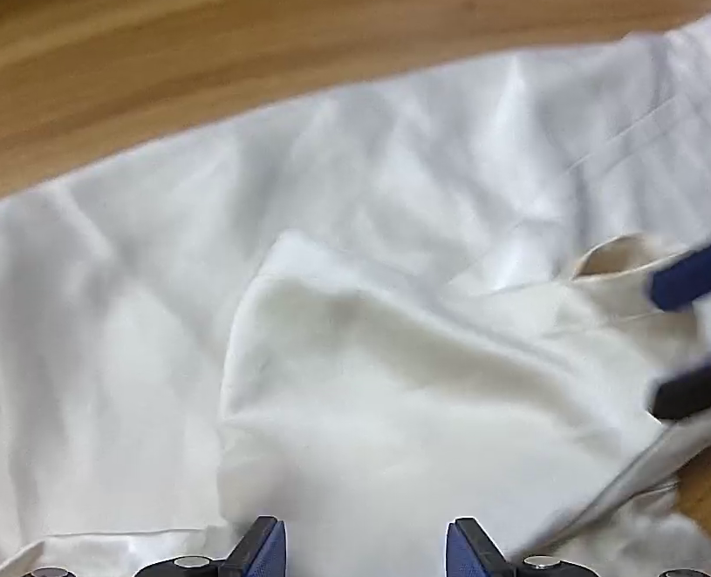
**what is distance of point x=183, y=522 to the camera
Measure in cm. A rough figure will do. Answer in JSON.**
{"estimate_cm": 19}

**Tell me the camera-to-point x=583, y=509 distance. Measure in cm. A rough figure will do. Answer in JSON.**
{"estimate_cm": 19}

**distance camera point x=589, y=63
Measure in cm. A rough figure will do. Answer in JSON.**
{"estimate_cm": 35}

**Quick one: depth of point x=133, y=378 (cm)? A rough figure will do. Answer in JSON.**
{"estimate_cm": 22}

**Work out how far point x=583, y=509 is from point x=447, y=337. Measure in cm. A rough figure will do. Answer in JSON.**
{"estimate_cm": 7}

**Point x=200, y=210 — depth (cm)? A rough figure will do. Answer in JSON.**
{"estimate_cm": 26}

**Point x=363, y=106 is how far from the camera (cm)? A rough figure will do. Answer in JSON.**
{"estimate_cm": 31}

